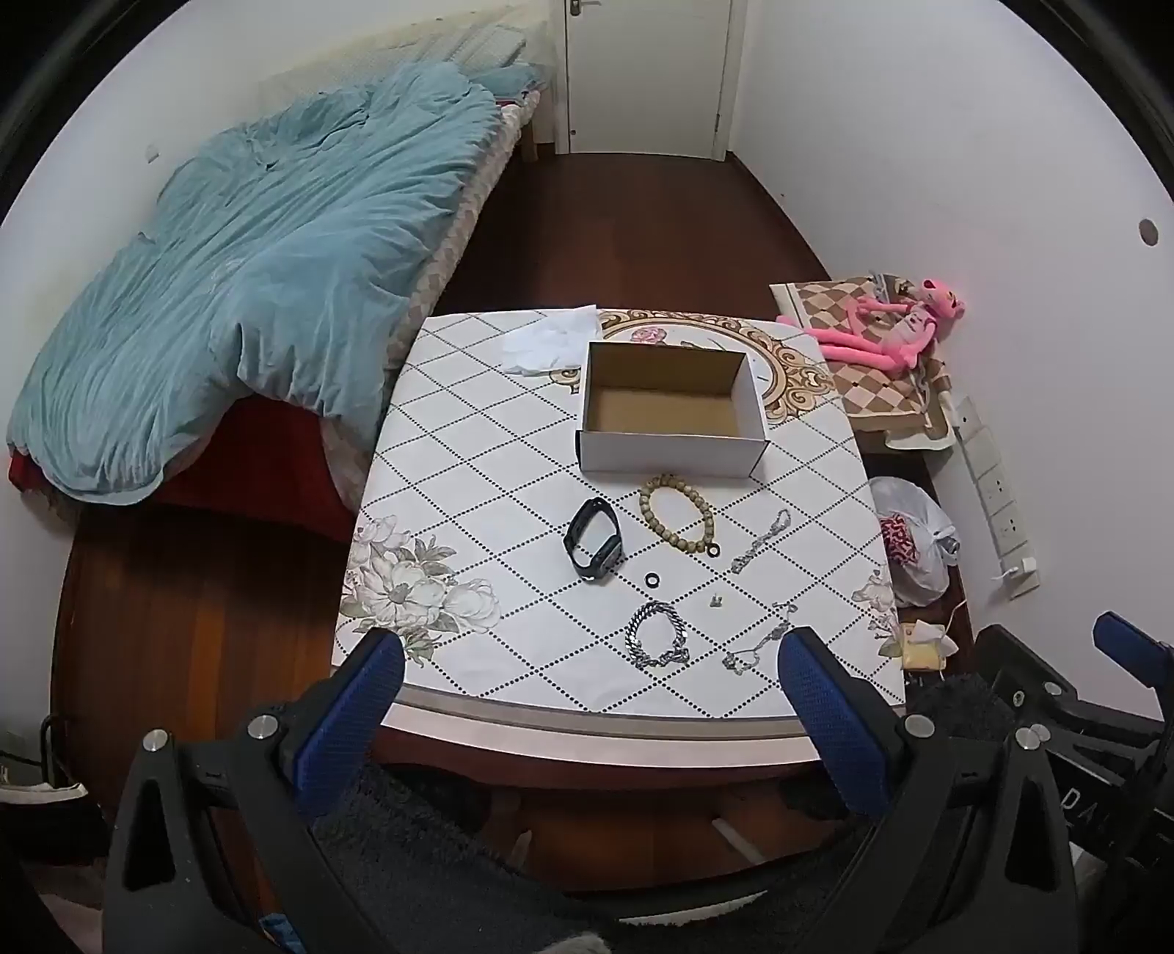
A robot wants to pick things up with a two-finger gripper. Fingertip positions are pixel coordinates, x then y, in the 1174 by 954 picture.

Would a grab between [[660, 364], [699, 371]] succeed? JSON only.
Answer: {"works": false, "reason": "too_narrow"}

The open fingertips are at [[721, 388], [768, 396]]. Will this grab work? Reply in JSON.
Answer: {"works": true}

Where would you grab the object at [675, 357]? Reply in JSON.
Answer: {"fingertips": [[565, 390], [603, 393]]}

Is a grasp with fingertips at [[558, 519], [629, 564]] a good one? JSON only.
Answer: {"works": true}

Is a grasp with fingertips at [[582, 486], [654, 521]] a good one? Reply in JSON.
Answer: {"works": false, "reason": "slips"}

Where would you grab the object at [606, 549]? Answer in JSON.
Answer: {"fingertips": [[562, 519], [629, 558]]}

